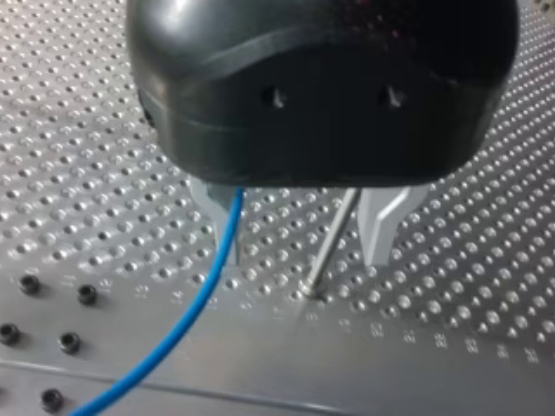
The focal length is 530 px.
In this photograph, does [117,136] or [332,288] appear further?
[117,136]

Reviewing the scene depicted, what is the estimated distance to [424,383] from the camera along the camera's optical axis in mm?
298

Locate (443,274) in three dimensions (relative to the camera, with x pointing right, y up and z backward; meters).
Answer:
(0.113, -0.046, -0.364)

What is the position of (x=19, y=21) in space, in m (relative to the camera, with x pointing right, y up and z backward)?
(-0.226, 0.163, -0.461)

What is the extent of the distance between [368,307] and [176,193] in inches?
5.83

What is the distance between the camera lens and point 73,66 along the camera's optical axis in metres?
0.43

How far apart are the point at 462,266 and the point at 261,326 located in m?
0.16

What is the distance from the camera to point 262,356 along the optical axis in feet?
0.94

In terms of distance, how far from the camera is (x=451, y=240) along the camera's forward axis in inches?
15.32

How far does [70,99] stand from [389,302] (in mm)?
278

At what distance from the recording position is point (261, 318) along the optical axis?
11.94 inches

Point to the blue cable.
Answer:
(184, 319)

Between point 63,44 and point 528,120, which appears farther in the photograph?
point 528,120

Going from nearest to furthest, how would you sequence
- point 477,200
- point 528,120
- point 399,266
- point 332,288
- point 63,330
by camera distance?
point 63,330
point 332,288
point 399,266
point 477,200
point 528,120

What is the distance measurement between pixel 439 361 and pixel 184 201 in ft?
0.62

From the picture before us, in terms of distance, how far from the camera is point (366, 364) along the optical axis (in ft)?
0.98

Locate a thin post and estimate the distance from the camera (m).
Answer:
(332, 241), 0.297 m

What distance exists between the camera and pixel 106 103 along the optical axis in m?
0.41

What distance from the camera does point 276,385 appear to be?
10.86 inches
